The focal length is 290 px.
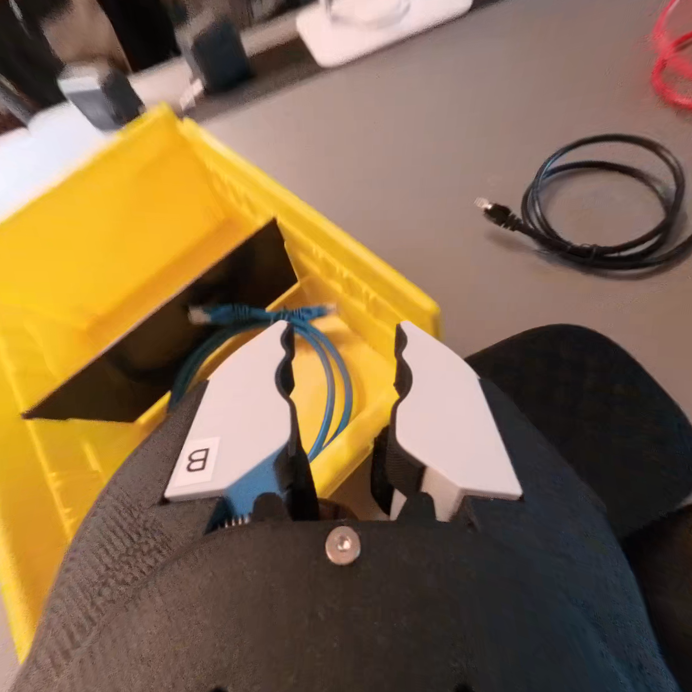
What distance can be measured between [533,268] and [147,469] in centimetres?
28.4

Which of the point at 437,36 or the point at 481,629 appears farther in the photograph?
the point at 437,36

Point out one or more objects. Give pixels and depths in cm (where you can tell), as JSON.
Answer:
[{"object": "blue cord", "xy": [338, 389]}, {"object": "yellow bin", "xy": [112, 239], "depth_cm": 26.2}]

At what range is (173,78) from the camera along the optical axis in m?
0.45

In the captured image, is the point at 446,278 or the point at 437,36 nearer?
the point at 446,278

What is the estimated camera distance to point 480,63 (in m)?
0.35

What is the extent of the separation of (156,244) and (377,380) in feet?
0.83

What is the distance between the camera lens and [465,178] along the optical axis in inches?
11.37

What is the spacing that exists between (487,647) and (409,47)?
0.56 meters

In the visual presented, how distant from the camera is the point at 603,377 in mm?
187

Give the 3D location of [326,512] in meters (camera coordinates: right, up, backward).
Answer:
(-0.012, -0.103, -0.179)

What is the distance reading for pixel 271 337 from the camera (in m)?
0.11

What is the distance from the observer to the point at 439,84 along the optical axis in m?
0.35

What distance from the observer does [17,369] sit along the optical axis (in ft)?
0.64

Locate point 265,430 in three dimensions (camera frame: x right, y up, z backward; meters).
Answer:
(-0.021, -0.022, -0.075)

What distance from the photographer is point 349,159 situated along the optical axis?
326 millimetres

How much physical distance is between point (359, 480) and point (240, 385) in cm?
14.9

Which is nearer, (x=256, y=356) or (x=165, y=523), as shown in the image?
(x=165, y=523)
